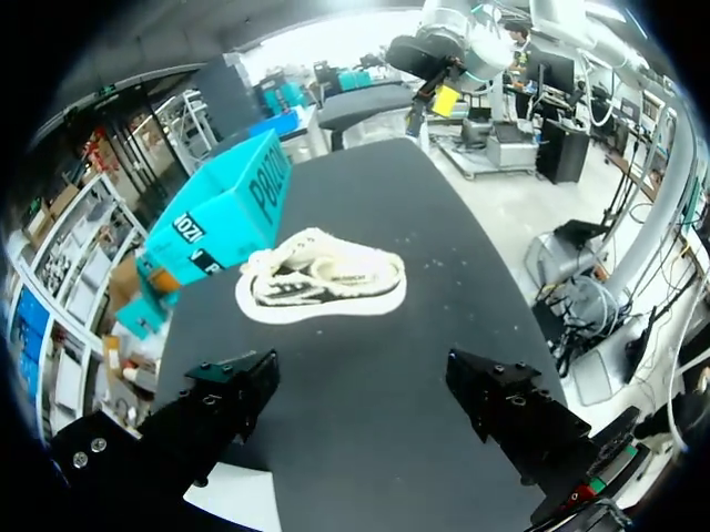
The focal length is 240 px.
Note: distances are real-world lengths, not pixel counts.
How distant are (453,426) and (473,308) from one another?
15.3cm

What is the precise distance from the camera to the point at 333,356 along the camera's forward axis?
0.289 metres

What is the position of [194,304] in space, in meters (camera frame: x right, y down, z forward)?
(-0.362, 0.069, 0.412)

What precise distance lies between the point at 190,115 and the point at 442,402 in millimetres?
4714

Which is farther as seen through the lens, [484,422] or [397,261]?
[397,261]

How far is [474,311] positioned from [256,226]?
38.4cm

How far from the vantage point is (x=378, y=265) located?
1.037 ft

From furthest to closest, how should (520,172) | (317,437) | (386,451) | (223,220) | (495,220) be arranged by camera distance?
(520,172)
(495,220)
(223,220)
(317,437)
(386,451)

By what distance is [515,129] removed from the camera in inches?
53.88

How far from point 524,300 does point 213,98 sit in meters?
2.039

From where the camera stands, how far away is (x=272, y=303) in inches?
11.91

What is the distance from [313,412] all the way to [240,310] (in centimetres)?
22.6

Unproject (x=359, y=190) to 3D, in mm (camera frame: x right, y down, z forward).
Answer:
(-4, -188, 514)

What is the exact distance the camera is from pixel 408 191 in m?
0.473

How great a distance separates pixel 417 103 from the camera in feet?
0.996

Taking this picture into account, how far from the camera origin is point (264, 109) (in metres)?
1.400

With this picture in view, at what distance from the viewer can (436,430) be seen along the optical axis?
204mm

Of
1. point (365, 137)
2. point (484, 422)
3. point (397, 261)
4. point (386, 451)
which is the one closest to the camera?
point (484, 422)

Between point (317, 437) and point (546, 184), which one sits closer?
point (317, 437)

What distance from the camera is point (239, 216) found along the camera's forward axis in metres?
0.366

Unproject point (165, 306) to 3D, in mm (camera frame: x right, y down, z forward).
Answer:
(-1437, 249, 1263)

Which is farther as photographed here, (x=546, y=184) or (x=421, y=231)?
(x=546, y=184)

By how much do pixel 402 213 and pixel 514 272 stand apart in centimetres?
89.1
